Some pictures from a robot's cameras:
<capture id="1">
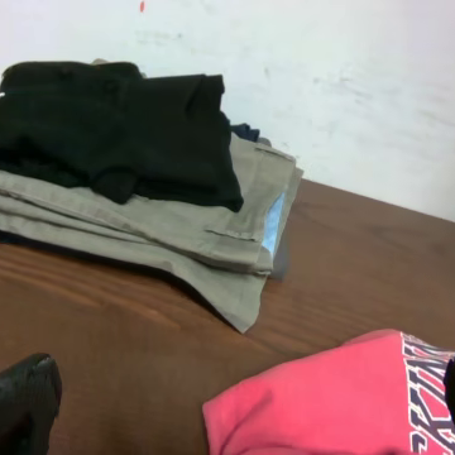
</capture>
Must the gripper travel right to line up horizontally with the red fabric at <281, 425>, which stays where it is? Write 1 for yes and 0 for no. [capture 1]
1
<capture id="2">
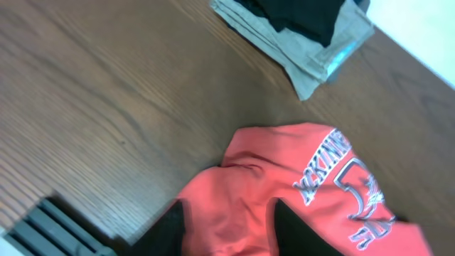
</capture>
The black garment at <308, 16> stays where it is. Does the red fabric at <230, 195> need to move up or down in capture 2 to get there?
Up.
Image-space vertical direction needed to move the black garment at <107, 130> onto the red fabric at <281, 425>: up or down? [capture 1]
Down.
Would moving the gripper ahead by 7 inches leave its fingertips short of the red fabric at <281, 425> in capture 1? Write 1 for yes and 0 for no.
0
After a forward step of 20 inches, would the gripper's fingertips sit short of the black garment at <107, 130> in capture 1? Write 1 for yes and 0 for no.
0
